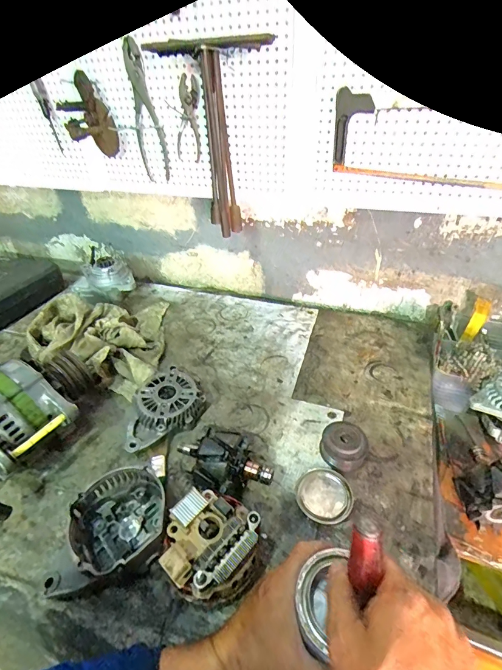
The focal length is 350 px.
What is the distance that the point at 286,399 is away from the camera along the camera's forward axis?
63.9cm

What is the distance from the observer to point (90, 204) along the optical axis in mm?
954

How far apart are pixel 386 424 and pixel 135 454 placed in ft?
1.351

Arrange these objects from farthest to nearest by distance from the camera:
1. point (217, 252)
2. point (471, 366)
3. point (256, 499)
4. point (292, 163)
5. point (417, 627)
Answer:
point (217, 252)
point (292, 163)
point (471, 366)
point (256, 499)
point (417, 627)

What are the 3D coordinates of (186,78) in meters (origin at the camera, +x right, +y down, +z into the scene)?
(-0.119, -0.476, 0.655)

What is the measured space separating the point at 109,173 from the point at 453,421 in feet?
3.071

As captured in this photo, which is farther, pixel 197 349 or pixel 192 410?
pixel 197 349

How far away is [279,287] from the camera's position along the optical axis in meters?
0.921

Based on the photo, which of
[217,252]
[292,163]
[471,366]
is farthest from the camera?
[217,252]

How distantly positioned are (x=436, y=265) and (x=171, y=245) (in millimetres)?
660

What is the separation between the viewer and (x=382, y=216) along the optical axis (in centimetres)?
72.7

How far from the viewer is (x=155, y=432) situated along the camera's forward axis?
0.566 m

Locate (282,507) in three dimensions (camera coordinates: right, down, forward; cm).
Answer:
(4.3, 23.8, 48.8)

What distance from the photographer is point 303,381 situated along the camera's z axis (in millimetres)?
672

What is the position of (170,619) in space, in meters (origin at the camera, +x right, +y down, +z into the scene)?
(-0.091, 0.322, 0.398)

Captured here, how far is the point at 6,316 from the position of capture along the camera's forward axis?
90.0 centimetres

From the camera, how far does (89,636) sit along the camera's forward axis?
1.266ft

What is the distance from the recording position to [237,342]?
774 millimetres

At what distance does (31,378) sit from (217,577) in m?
0.375

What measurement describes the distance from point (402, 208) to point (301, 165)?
0.699 ft

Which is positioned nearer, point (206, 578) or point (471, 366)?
point (206, 578)

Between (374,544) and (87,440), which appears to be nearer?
(374,544)
